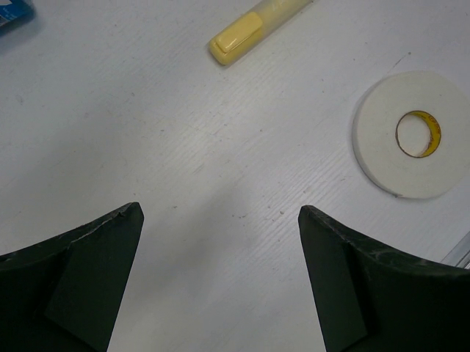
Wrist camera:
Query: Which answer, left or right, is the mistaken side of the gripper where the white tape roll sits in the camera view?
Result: left
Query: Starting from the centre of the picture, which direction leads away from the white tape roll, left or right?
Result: left
